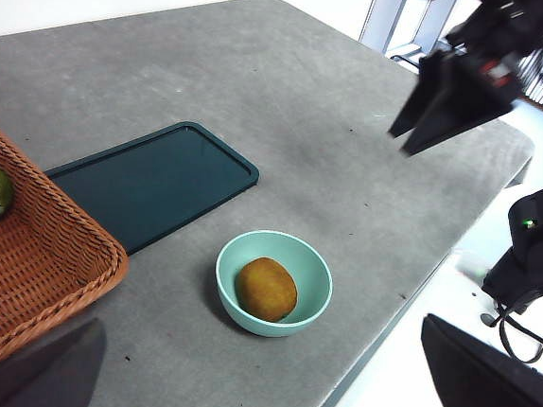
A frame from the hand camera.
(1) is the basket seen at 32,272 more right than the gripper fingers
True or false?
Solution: False
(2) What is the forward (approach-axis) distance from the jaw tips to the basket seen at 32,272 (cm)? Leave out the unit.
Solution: 27.9
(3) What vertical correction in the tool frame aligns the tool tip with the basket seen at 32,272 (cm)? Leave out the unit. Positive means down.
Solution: 12.2
